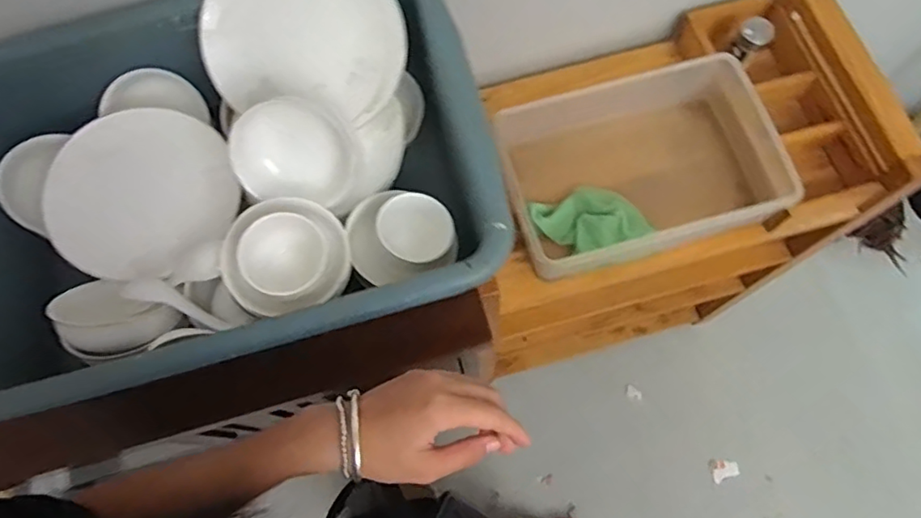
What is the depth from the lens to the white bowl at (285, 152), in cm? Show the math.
Opposite edges: (228, 151), (358, 151)
True size parallel to the image plane ~ 12.2 cm
Size in the image = 358 - 228 = 130 px
Focal length ~ 590 px
Distance from the camera = focal length * true size / size in the image = 590 * 12.2 / 130 = 55.4 cm
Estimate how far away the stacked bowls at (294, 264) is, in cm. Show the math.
Opposite edges: (220, 257), (350, 257)
True size parallel to the image plane ~ 11.6 cm
Size in the image = 350 - 220 = 130 px
Distance from the camera = focal length * true size / size in the image = 590 * 11.6 / 130 = 52.6 cm
